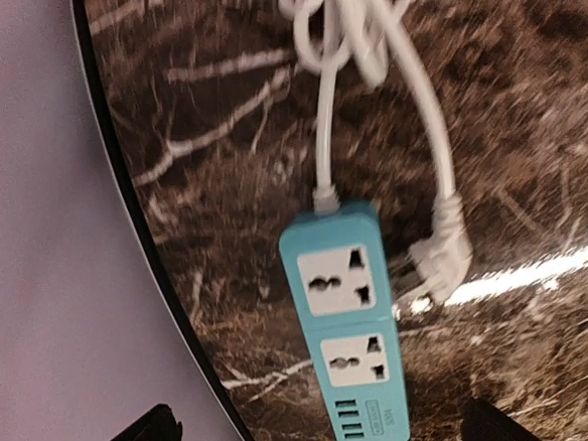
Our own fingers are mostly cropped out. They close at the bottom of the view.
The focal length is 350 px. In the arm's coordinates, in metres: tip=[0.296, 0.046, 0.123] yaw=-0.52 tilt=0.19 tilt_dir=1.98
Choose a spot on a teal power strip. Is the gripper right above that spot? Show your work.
Teal power strip: pixel (344, 322)
Spot straight below the gripper: (345, 300)
Error right in the image ≈ 0.000 m
Error up in the image ≈ -0.013 m
Image right, in the arm's axes = (cos(yaw), sin(yaw)) = (cos(-0.52), sin(-0.52)) = (0.868, -0.497)
Image up, in the arm's axes = (-sin(yaw), cos(yaw)) = (0.497, 0.868)
Move = error right × image right + error up × image up = 0.000 × (0.868, -0.497) + (-0.013) × (0.497, 0.868) = (-0.006, -0.011) m
New position = tip + move = (0.296, 0.046) + (-0.006, -0.011) = (0.290, 0.035) m
Length of the move = √((-0.006)² + (-0.011)²) = 0.013 m
Lined up (within 0.02 m)? 0.013 < 0.02, so yes
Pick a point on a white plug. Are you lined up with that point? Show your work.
White plug: pixel (439, 264)
Spot straight below the gripper: (345, 300)
Error right in the image ≈ 0.046 m
Error up in the image ≈ 0.021 m
Image right, in the arm's axes = (cos(yaw), sin(yaw)) = (cos(-0.52), sin(-0.52)) = (0.868, -0.497)
Image up, in the arm's axes = (-sin(yaw), cos(yaw)) = (0.497, 0.868)
Move = error right × image right + error up × image up = 0.046 × (0.868, -0.497) + 0.021 × (0.497, 0.868) = (0.050, -0.005) m
New position = tip + move = (0.296, 0.046) + (0.050, -0.005) = (0.346, 0.041) m
Length of the move = √(0.050² + (-0.005)²) = 0.050 m
Lined up (within 0.02 m)? 0.050 ≥ 0.02, so no
